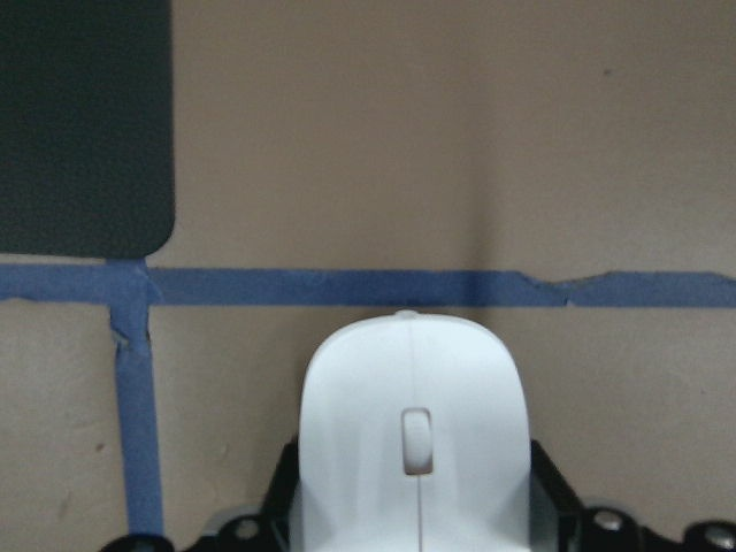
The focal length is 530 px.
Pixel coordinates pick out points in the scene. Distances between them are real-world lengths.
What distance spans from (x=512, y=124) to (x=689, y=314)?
7.2 cm

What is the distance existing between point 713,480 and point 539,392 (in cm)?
6.2

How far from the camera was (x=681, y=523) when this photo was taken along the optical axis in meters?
0.159

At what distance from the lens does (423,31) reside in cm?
12.7

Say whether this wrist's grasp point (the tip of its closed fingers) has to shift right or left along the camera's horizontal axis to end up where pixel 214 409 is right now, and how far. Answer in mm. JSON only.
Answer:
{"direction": "left", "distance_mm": 54}

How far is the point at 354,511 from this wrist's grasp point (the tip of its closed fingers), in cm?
3.5

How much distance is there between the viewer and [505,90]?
0.131 metres

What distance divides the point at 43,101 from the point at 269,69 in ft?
0.179

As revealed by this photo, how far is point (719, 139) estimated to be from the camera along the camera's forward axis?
13.6 centimetres

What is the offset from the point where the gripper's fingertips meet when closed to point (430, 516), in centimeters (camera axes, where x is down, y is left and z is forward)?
(-0.1, -0.3, -3.1)

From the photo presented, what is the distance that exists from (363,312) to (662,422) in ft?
0.301

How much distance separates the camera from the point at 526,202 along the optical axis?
0.449 feet

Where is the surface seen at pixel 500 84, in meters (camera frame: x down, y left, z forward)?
(-0.046, -0.031, 0.131)

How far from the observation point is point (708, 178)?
0.453ft

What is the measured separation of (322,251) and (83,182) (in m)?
0.061

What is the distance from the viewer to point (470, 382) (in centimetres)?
13.1

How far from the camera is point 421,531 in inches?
5.05

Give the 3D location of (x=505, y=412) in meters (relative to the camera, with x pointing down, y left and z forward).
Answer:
(0.034, -0.032, 0.131)

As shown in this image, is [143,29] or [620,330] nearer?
[143,29]

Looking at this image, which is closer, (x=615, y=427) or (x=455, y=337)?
(x=455, y=337)

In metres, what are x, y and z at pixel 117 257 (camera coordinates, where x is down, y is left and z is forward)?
(-0.004, 0.065, 0.134)

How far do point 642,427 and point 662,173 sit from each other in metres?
0.071

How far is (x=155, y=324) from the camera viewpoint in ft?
0.456
